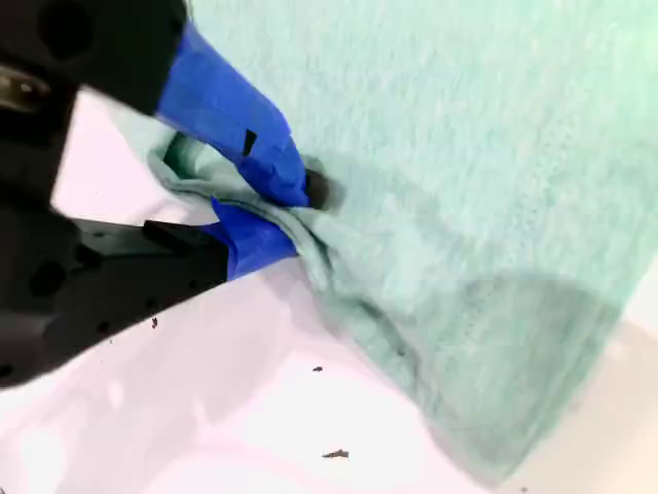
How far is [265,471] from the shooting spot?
0.472 feet

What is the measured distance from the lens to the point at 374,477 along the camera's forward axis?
12.6 centimetres

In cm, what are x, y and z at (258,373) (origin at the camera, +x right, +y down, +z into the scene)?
(-3.1, 4.9, 14.7)

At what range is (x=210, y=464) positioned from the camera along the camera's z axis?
155 millimetres

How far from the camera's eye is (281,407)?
14.2 cm

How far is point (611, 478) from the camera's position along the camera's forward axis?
10.1 cm

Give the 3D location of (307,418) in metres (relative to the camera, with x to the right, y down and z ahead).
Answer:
(-0.013, 0.061, 0.137)

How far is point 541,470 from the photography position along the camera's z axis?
0.342 ft

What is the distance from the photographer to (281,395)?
14.2 cm

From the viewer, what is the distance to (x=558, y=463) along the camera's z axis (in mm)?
104

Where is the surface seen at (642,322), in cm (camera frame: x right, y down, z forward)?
(6.5, 2.1, 10.2)

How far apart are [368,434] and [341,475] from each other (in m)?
0.017

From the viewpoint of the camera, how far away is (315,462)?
0.135 metres
